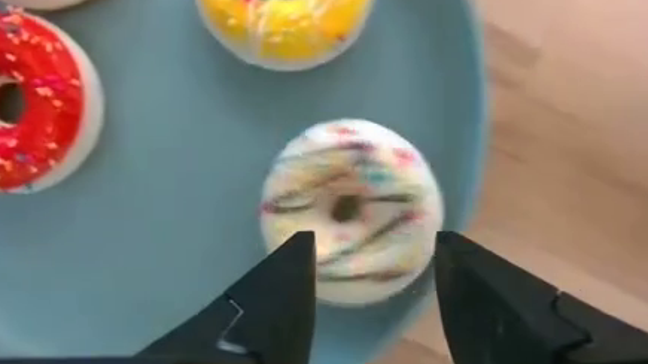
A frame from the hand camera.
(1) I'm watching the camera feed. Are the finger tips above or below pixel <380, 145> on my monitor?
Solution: below
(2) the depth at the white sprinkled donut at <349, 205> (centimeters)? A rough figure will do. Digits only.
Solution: 13
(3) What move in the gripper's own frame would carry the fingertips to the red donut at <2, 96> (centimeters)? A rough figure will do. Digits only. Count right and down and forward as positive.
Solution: [-10, -3, 4]
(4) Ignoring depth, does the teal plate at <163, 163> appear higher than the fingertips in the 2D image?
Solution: yes
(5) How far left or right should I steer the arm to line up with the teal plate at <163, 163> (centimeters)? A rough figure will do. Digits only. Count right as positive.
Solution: -6
